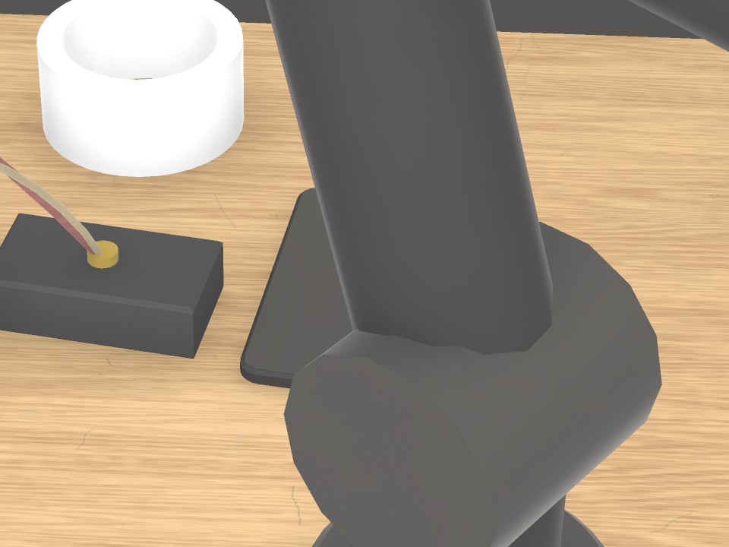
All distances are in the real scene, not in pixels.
The straight-line distance between pixel (x=181, y=141) and pixel (x=122, y=209) is 4.5 cm.
The distance from the camera to pixel (x=181, y=141) is 110.4 cm.
In this image, the depth of pixel (x=139, y=502) is roughly 93.0 cm.
Checking pixel (x=122, y=209) against pixel (x=29, y=3), the one with less depth is pixel (x=122, y=209).
In this image, the depth of pixel (x=602, y=375) is roughly 77.5 cm.
Pixel (x=717, y=124) appears at a camera distance of 115.9 cm.
The distance between the lens and pixel (x=119, y=76) is 117.6 cm.
The actual distance between pixel (x=717, y=124) and pixel (x=29, y=3) is close to 141.4 cm.
